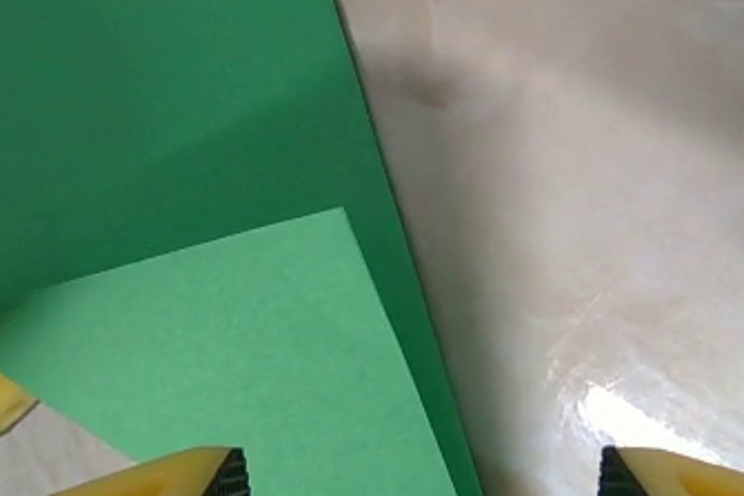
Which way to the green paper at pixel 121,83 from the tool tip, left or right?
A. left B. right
A. left
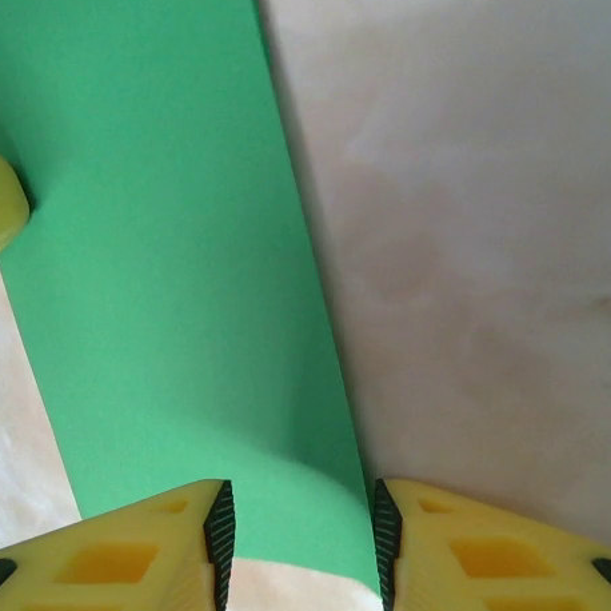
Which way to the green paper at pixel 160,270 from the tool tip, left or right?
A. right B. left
B. left
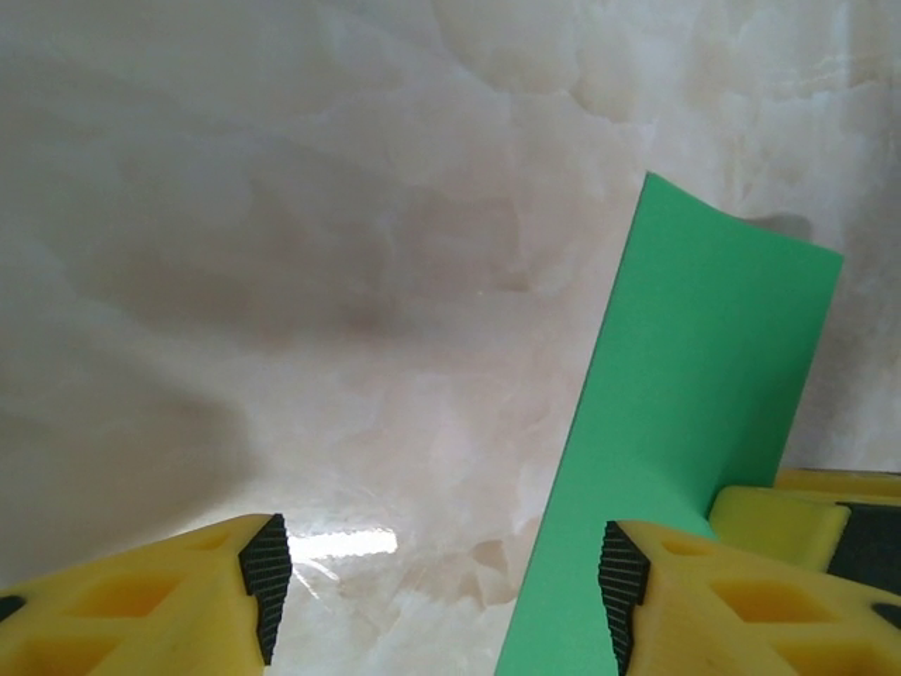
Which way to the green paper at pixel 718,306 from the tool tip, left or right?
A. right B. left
A. right
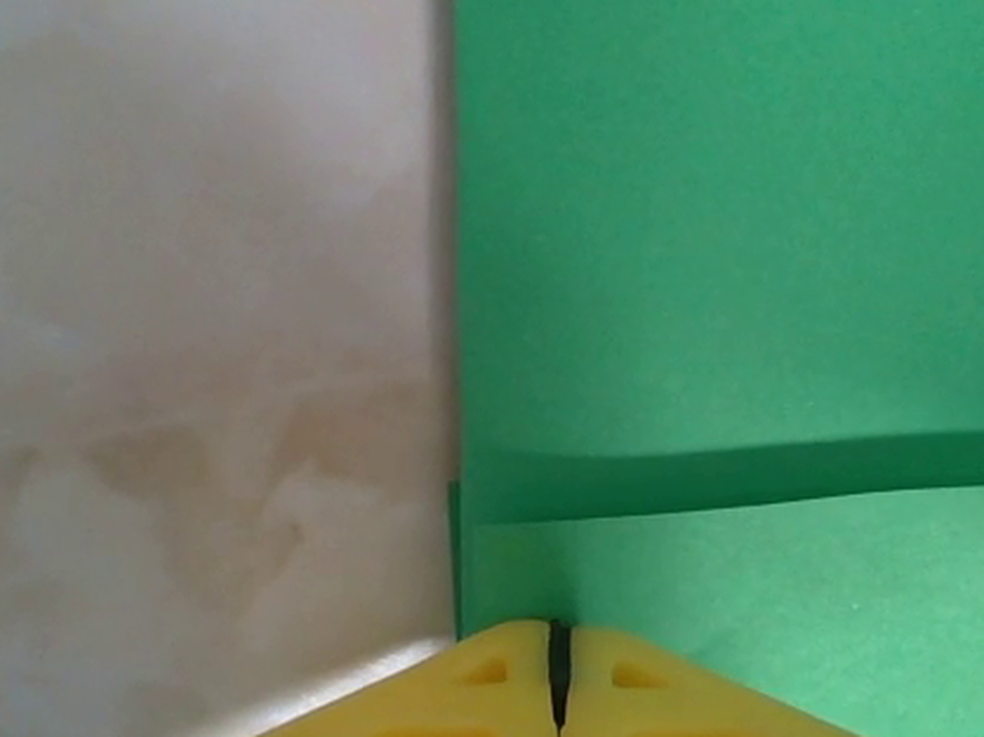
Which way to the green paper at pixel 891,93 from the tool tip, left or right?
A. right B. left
A. right
